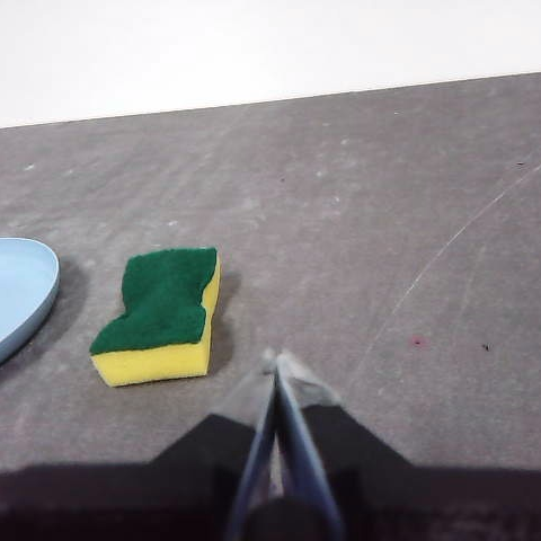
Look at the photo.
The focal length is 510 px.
To tow the sponge closer to the centre of the photo, which side of it should the rope be tied to, left or right? Right.
On which side should I place a label so it sits over the sponge, right or left? Left.
